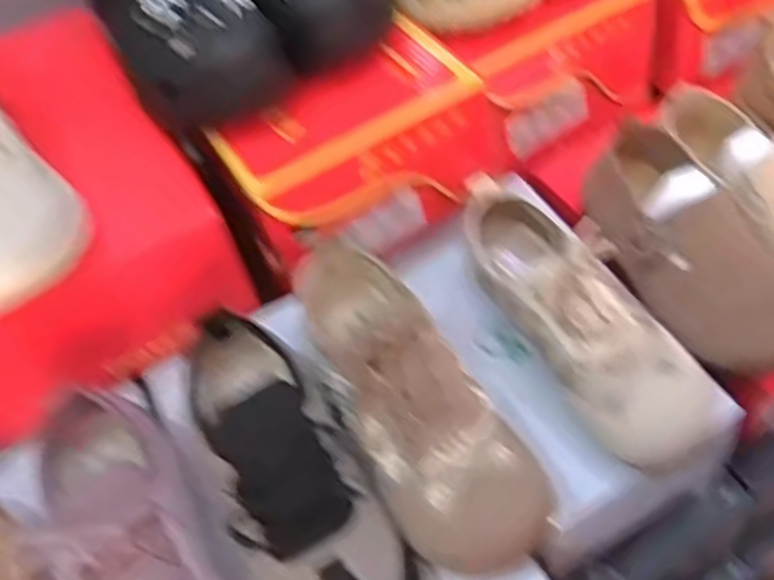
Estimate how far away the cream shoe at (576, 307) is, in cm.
52.9
